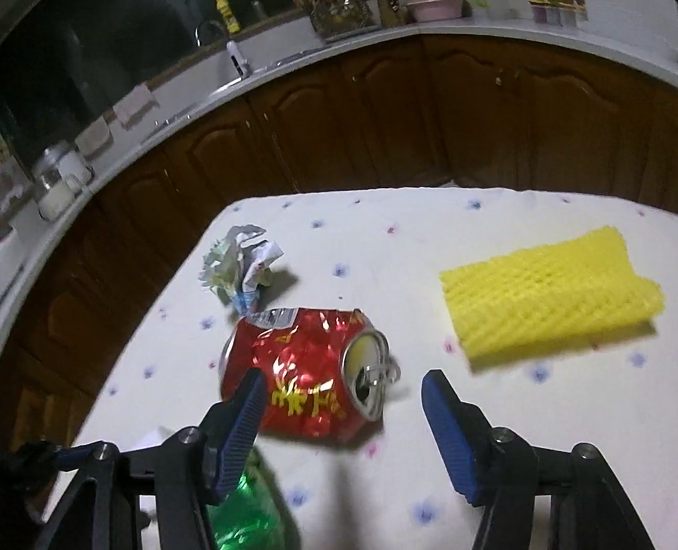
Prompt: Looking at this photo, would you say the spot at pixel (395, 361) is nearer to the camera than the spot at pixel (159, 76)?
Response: Yes.

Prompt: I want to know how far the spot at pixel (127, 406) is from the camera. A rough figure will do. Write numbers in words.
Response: Twenty-three centimetres.

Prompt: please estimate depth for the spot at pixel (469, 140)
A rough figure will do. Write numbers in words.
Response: One hundred six centimetres.

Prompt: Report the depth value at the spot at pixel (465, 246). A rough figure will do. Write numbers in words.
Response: Twenty-three centimetres.

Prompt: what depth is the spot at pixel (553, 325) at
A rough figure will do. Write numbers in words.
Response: Fourteen centimetres.

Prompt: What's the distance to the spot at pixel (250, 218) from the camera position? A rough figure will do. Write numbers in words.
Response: Thirty-seven centimetres.

